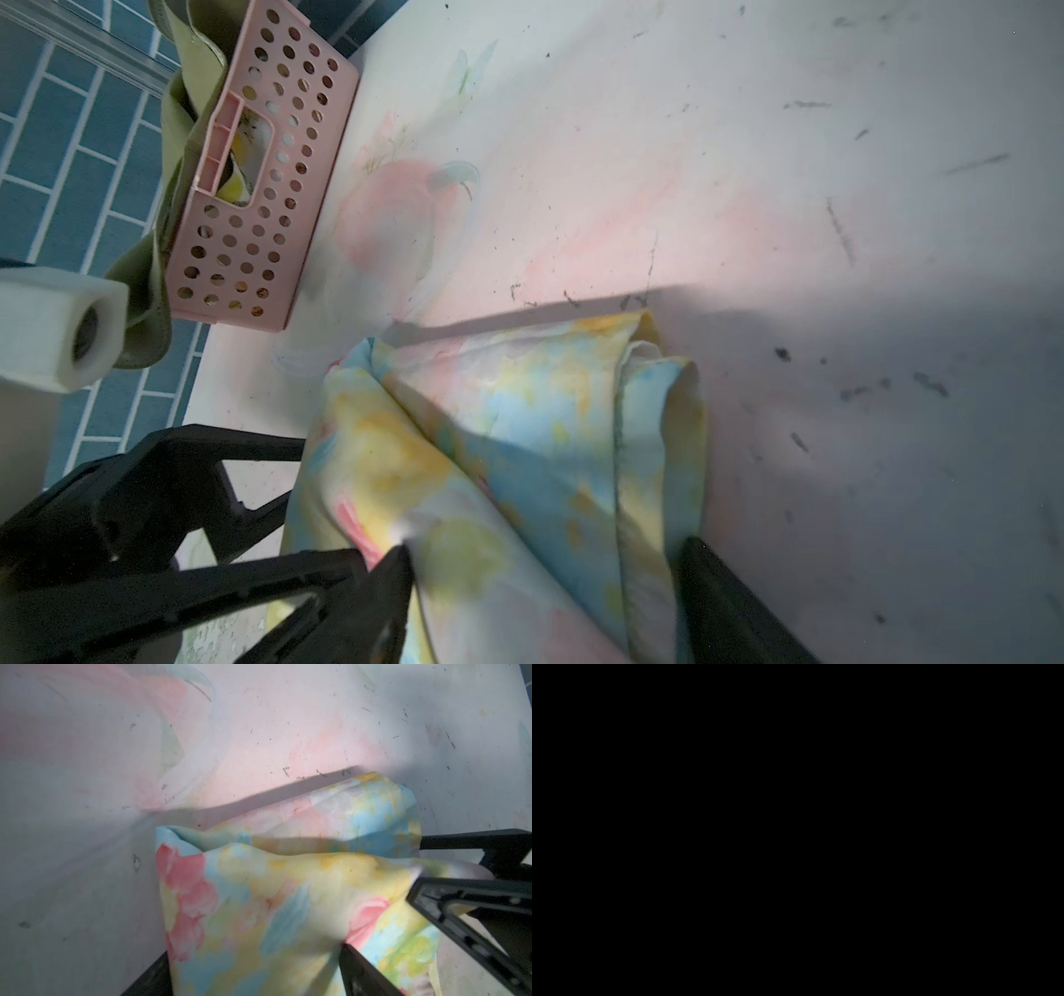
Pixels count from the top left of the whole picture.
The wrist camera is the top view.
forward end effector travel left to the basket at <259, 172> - 26 centimeters
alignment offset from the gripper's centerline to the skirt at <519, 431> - 1 centimeter to the left, 2 centimeters up
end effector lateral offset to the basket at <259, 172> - 22 centimeters to the left
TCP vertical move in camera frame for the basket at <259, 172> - up
